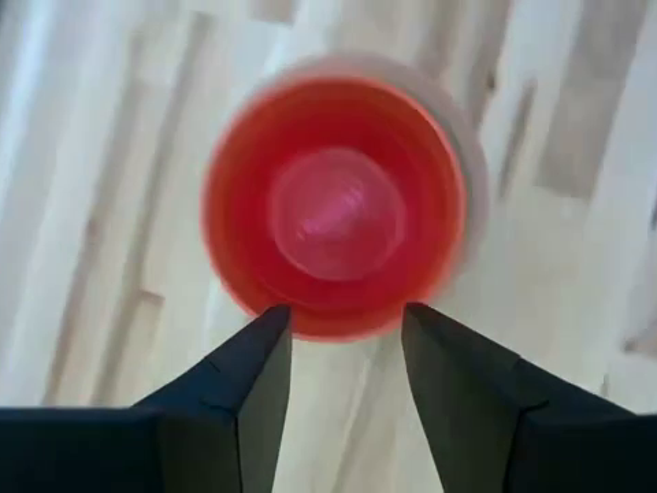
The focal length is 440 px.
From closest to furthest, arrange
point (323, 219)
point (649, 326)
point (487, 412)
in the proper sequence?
point (487, 412) → point (323, 219) → point (649, 326)

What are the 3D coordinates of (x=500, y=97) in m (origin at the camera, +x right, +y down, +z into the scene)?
(0.134, -0.116, 0.356)

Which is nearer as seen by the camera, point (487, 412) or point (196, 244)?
point (487, 412)

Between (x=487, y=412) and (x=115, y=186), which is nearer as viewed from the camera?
(x=487, y=412)

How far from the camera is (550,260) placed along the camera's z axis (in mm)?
351

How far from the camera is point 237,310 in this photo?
36.6cm

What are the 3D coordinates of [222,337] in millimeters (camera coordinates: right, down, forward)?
(-90, 77, 367)

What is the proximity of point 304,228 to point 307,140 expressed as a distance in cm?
5.9

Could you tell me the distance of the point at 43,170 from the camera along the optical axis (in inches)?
14.96

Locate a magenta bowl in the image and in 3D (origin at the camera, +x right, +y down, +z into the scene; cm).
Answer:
(336, 218), at (0.4, -1.9, 30.9)

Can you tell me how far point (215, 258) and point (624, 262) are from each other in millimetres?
304

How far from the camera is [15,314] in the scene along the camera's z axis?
37.9 centimetres

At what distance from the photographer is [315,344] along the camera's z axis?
36.1 centimetres

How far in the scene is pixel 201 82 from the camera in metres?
0.373

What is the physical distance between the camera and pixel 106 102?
378 millimetres

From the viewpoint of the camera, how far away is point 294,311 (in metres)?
0.273

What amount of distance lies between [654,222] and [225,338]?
346mm

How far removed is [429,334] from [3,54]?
18.72 inches
